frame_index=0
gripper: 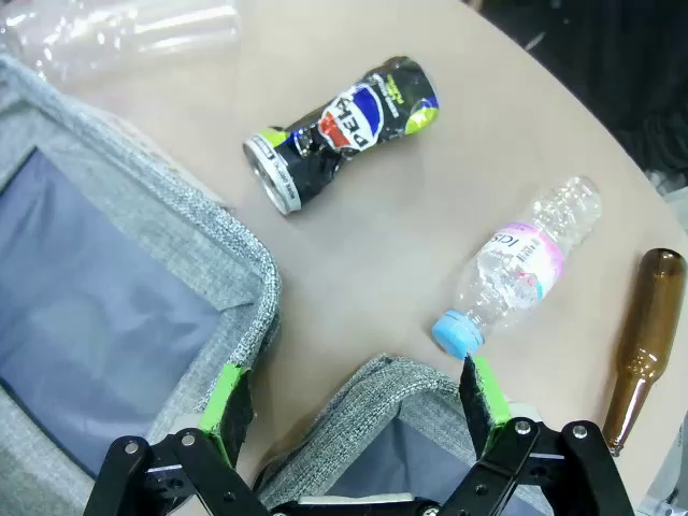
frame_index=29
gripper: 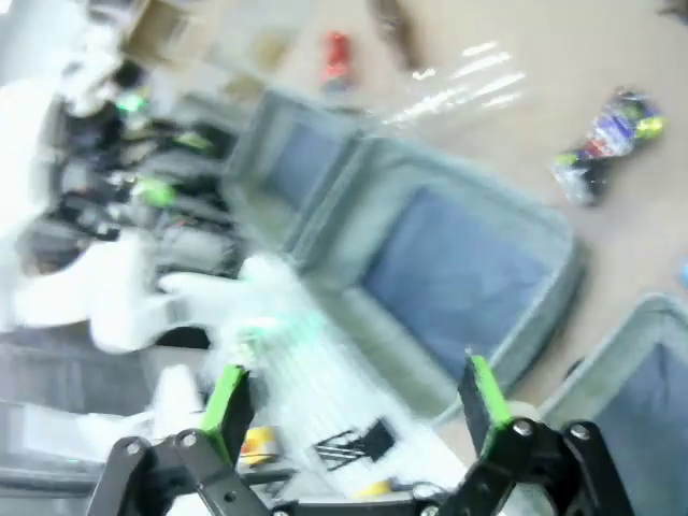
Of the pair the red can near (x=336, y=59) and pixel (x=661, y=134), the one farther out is the red can near (x=336, y=59).
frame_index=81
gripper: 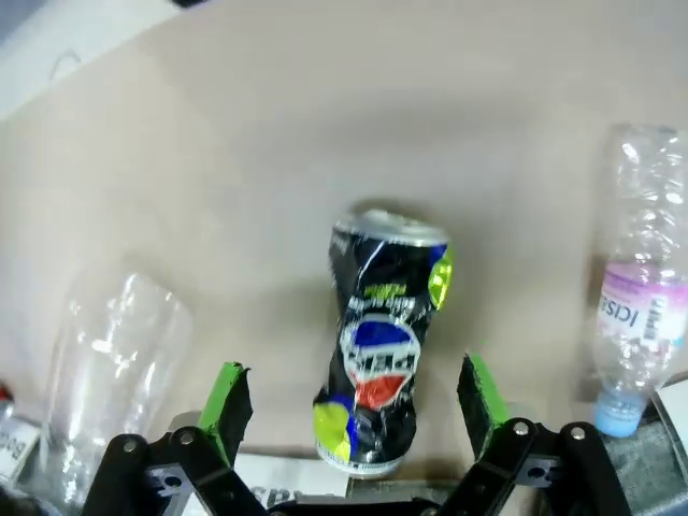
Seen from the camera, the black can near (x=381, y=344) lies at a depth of 17.6 centimeters.
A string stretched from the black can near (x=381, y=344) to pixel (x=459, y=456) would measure 12.2 centimeters.
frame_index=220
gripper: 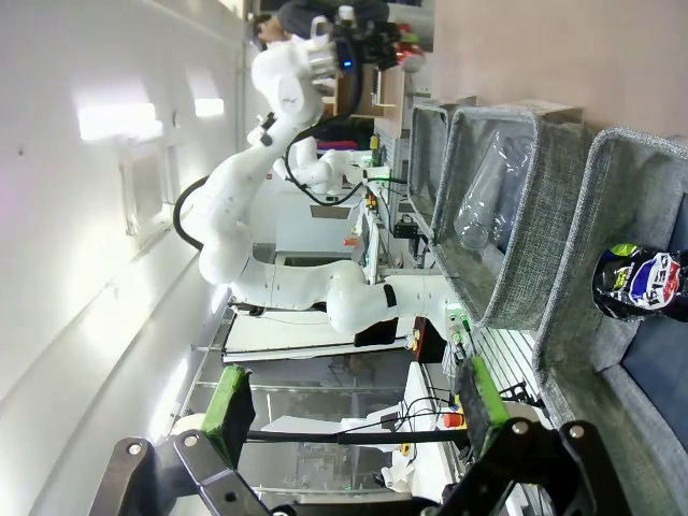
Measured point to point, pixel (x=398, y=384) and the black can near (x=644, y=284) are 388.2 centimeters apart.
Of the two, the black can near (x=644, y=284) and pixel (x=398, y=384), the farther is pixel (x=398, y=384).
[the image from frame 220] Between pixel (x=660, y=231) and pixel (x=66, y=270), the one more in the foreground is pixel (x=660, y=231).
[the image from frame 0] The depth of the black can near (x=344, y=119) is 23.3 centimeters.
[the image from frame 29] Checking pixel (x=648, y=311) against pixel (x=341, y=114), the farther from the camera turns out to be pixel (x=341, y=114).
